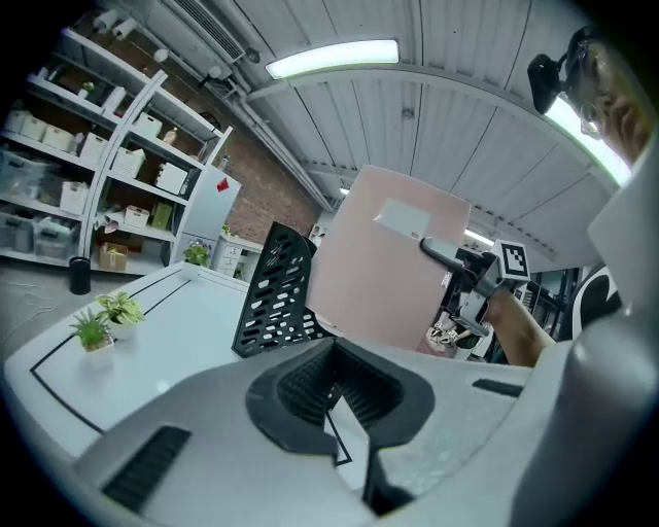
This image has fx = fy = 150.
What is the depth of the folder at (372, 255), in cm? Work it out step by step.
Actual size ~ 23.0 cm
Edge pixels: (325, 237), (446, 283)
Apparent size = sqrt((446 - 325)**2 + (283 - 237)**2) = 129 px
Depth = focal length * actual size / apparent size = 150 * 23.0 / 129 = 26.7 cm
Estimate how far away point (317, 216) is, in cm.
516.1
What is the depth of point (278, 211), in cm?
361.5
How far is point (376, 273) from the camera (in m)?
0.260
